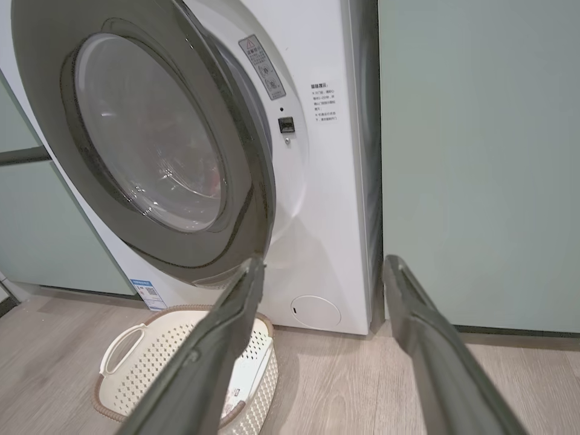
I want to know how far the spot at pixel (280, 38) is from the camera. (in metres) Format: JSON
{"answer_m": 0.358}
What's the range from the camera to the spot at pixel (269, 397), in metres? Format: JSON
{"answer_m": 0.529}
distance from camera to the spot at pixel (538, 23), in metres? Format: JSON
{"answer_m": 0.274}
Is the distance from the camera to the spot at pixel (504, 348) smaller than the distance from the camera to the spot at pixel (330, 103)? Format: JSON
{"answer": false}
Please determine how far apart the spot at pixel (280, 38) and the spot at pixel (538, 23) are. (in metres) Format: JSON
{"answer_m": 0.285}
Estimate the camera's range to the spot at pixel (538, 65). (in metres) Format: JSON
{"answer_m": 0.292}
